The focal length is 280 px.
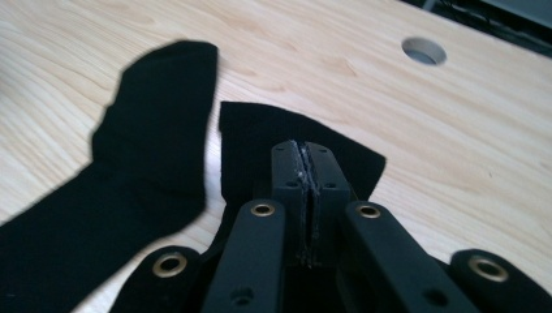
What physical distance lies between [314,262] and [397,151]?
0.176 m

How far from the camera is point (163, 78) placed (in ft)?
0.802

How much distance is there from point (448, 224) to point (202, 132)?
0.193 m

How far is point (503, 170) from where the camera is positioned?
9.02 inches

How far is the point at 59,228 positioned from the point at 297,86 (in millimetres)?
209

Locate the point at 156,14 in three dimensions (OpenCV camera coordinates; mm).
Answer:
(-130, -155, 309)

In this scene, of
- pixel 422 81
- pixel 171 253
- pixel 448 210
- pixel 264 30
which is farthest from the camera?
pixel 264 30

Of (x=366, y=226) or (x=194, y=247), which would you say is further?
(x=194, y=247)

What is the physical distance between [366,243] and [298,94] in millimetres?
211

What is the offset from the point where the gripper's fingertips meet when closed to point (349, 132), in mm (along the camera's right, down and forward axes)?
(54, -27, 126)

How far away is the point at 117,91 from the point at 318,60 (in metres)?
0.189

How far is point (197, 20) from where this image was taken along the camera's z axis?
309mm

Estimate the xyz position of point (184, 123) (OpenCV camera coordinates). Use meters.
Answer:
(-0.072, -0.026, 0.224)

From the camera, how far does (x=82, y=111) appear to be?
0.747ft

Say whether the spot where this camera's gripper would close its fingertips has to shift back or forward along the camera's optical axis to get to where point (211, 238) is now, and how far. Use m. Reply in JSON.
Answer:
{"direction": "forward", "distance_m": 0.067}

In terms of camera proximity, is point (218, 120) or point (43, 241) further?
point (218, 120)

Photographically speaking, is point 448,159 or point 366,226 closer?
point 366,226

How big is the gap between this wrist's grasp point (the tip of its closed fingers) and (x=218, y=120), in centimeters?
12.3

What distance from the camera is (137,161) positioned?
0.200 meters

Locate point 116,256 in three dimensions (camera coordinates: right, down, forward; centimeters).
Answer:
(-9.5, 6.0, 16.8)

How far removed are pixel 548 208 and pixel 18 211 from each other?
37.2 cm

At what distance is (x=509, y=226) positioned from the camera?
7.92 inches

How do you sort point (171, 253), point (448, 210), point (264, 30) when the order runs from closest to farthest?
point (171, 253), point (448, 210), point (264, 30)

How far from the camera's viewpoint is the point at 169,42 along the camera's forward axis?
285 mm

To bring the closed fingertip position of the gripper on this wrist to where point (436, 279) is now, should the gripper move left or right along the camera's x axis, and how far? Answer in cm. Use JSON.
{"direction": "right", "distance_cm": 2.0}

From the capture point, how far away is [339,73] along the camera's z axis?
0.279m

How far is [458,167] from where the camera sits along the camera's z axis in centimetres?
22.7
